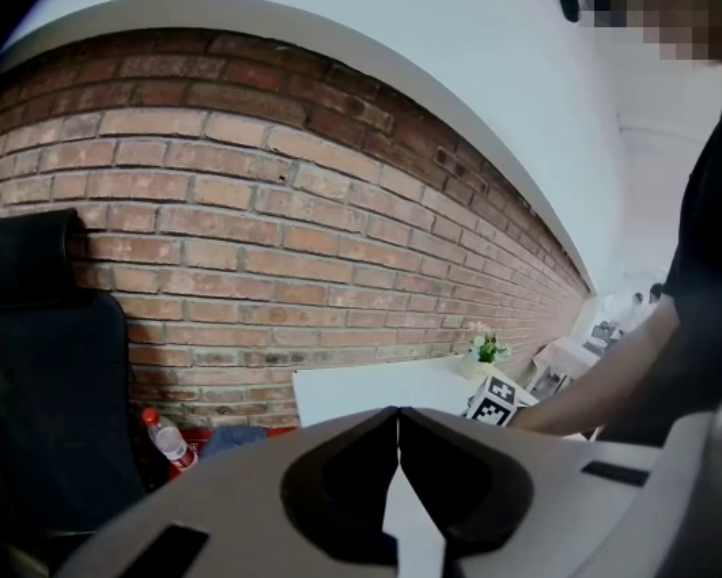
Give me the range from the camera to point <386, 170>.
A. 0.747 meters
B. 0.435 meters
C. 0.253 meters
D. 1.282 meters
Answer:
B
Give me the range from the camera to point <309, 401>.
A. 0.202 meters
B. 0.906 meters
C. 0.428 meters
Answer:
C
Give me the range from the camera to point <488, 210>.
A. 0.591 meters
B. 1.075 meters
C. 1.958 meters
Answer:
A
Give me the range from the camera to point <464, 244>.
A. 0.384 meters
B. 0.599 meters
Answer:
B
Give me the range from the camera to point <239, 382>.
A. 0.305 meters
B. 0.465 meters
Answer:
B
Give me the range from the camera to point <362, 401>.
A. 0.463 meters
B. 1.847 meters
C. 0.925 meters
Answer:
A
